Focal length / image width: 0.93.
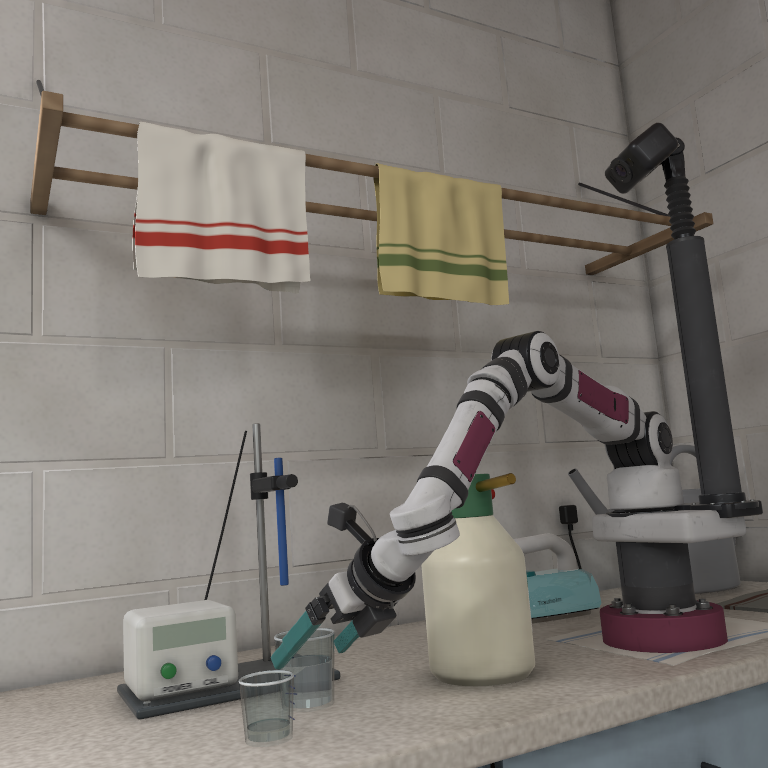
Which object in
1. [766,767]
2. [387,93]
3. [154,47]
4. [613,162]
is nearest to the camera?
[766,767]

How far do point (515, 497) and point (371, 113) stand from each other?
86.4 centimetres

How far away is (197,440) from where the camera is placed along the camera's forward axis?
4.033 ft

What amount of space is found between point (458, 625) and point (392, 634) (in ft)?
1.308

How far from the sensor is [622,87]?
191.7cm

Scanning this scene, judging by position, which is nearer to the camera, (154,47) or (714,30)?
(154,47)

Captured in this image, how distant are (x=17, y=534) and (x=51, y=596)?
0.106 m

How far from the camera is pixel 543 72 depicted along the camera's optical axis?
5.861ft

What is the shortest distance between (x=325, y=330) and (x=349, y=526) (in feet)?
2.123

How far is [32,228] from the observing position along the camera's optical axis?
3.822 ft

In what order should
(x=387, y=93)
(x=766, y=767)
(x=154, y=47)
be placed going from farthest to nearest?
(x=387, y=93)
(x=154, y=47)
(x=766, y=767)

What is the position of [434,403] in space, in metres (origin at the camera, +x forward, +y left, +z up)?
(1.467, -0.103, -0.040)

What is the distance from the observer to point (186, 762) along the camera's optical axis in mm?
682

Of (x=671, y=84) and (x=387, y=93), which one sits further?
(x=671, y=84)

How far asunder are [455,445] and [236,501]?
600 millimetres

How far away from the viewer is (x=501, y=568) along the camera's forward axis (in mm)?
892

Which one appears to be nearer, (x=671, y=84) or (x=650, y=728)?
(x=650, y=728)

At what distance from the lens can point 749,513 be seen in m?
0.976

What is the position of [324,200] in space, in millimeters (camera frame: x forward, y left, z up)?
(1429, 118, 363)

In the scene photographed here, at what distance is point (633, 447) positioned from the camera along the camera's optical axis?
1055 mm

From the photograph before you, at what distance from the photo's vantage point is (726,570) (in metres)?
1.462

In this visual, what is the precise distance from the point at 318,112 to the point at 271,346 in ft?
1.652

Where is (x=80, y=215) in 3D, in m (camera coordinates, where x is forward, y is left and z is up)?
(1.203, 0.506, 0.281)
